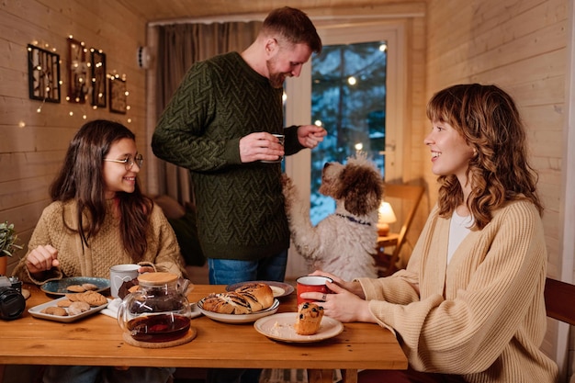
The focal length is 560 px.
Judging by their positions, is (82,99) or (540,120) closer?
(540,120)

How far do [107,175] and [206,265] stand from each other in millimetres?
2522

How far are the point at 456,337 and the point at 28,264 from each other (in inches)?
51.0

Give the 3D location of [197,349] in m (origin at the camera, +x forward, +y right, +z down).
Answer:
(1.29, -0.20, 0.36)

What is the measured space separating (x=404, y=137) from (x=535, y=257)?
3.81 m

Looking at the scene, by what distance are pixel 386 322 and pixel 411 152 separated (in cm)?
390

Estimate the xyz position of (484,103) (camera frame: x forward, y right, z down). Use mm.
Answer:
(1549, 541, -242)

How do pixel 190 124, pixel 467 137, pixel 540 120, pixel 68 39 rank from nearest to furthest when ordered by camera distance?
1. pixel 467 137
2. pixel 190 124
3. pixel 540 120
4. pixel 68 39

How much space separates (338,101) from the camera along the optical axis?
532cm

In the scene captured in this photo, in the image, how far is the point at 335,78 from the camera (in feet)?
17.4

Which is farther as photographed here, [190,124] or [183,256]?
[183,256]

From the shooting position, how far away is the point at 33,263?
5.73 feet

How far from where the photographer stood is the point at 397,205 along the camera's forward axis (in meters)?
5.23

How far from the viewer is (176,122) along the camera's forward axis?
83.4 inches

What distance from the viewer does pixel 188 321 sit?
135cm

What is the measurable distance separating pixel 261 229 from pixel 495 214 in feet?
3.10

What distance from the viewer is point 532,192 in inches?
62.3

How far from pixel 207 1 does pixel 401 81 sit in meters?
1.85

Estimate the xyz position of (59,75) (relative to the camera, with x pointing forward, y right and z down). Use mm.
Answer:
(3484, -1410, -715)

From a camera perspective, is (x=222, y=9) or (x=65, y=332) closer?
(x=65, y=332)

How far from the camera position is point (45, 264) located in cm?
176

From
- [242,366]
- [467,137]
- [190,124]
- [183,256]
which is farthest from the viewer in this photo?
[183,256]

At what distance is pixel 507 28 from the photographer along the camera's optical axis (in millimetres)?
3096
